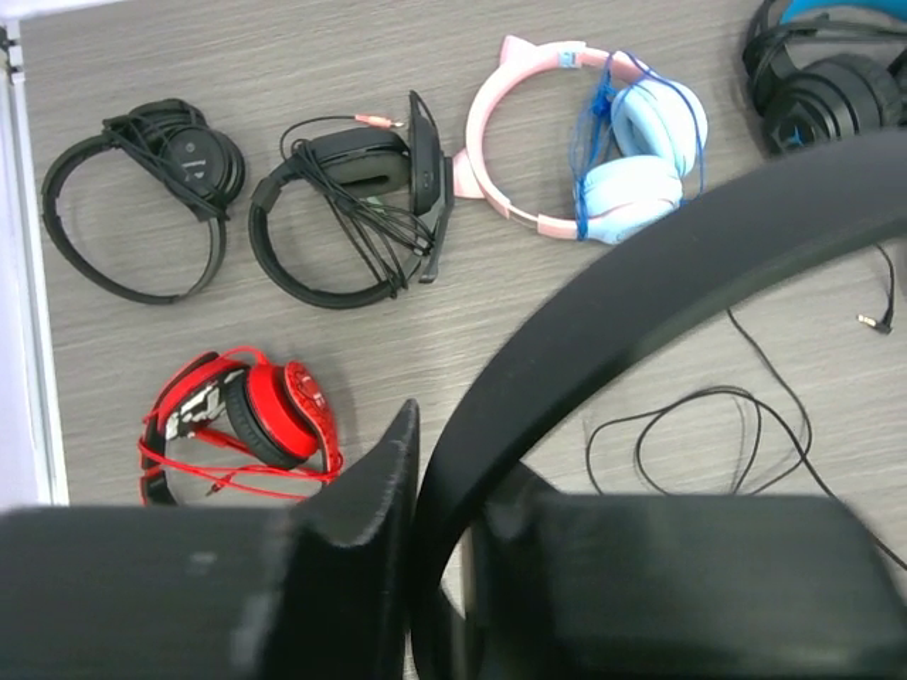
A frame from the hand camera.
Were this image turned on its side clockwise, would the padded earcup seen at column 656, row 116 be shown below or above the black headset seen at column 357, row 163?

below

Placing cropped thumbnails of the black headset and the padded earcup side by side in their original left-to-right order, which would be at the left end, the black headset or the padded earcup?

the black headset

